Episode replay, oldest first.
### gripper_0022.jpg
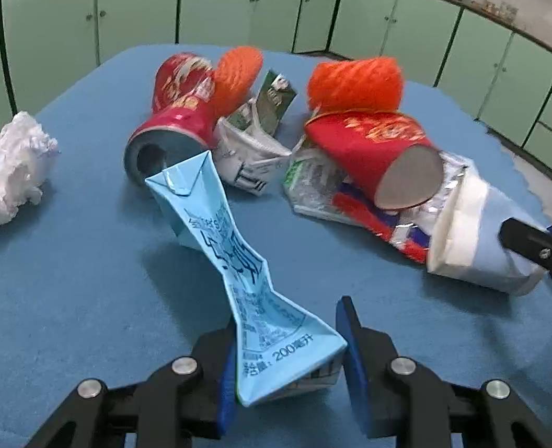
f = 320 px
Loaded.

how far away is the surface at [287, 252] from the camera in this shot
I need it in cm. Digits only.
18
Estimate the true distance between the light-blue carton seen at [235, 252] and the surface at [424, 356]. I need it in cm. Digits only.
11
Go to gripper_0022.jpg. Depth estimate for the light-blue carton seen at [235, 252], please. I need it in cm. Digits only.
13
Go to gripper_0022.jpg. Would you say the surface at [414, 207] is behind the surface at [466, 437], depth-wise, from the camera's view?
yep
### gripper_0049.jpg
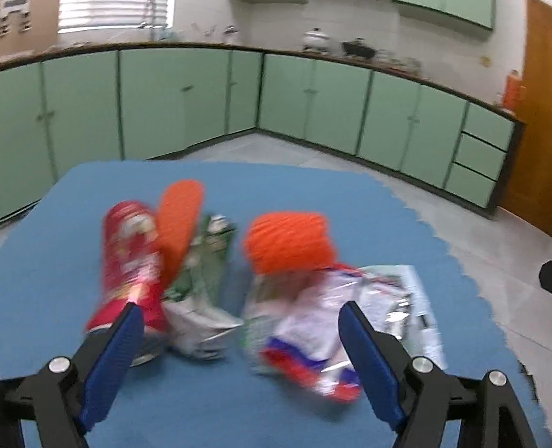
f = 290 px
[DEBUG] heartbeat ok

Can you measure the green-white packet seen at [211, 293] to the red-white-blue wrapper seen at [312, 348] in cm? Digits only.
8
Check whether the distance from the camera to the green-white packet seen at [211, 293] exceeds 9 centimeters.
yep
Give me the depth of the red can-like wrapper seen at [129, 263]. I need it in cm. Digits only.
19
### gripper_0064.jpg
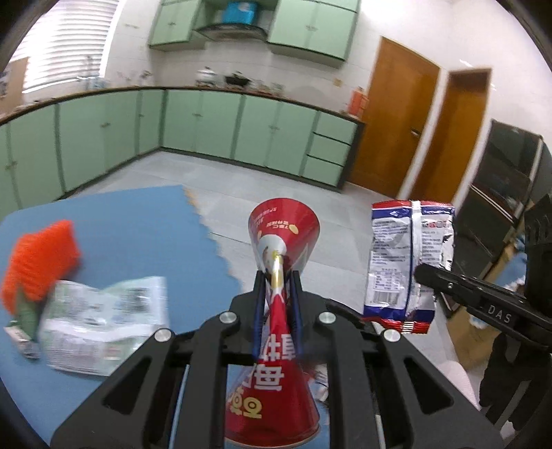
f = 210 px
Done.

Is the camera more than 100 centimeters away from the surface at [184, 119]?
yep
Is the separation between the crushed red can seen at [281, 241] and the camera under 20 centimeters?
yep
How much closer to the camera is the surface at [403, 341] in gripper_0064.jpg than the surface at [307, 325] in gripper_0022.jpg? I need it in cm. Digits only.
4
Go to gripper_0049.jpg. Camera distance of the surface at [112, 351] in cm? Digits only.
8
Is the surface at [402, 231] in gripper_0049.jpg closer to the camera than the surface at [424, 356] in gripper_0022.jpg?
nope
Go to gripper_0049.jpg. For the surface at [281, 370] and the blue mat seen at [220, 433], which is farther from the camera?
surface at [281, 370]
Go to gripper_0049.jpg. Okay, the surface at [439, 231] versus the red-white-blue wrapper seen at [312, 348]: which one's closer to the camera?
red-white-blue wrapper seen at [312, 348]
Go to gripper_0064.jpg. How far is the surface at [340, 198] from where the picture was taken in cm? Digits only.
201
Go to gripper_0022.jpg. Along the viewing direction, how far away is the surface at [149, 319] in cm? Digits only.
14
